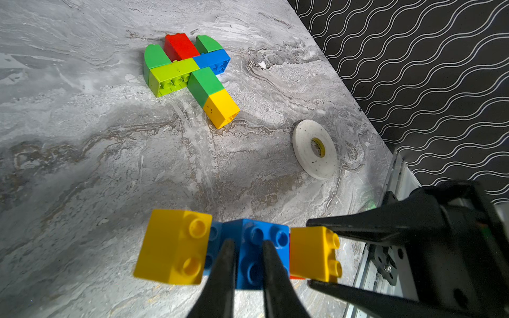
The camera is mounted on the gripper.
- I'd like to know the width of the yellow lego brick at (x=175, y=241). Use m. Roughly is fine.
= 0.04
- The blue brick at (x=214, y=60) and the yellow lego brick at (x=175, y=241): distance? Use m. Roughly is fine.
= 0.25
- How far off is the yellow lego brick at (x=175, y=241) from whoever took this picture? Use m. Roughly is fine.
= 0.09
